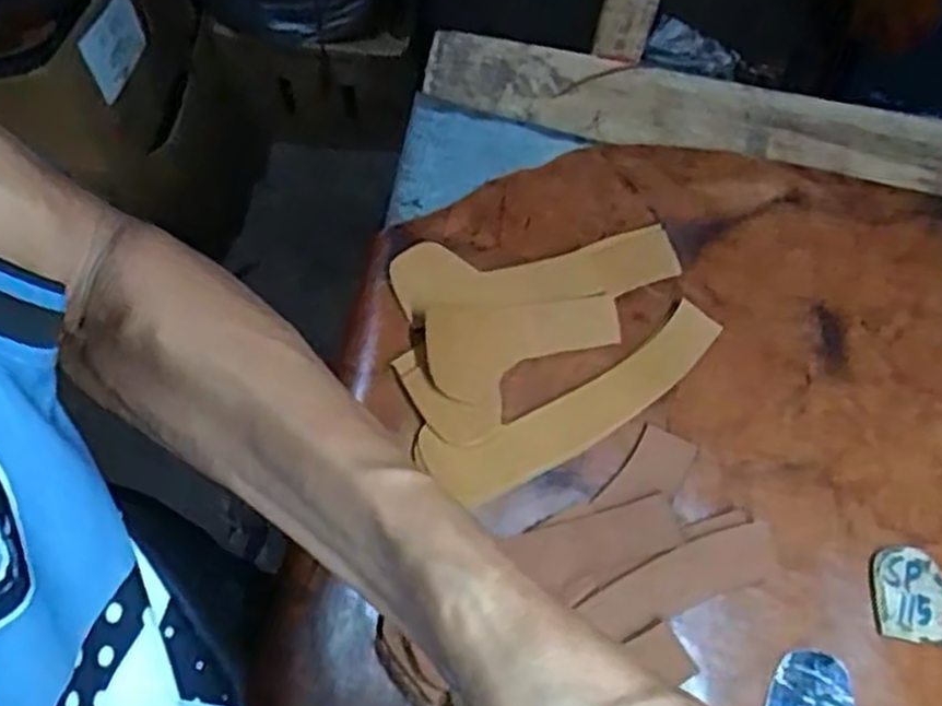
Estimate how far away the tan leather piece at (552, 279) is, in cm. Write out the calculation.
Edges: (389, 285), (675, 252)
True span ≈ 19.2 cm
Span in the image = √((675 − 389)² + (285 − 252)²) = 288 px
Focal length ≈ 840 px
Depth = focal length × true span ÷ span in the image = 840 × 19.2 ÷ 288 = 56.0 cm
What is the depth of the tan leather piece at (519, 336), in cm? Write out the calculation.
Edges: (423, 354), (620, 342)
True span ≈ 12.4 cm
Span in the image = √((620 − 423)² + (354 − 342)²) = 197 px
Depth = focal length × true span ÷ span in the image = 840 × 12.4 ÷ 197 = 52.9 cm
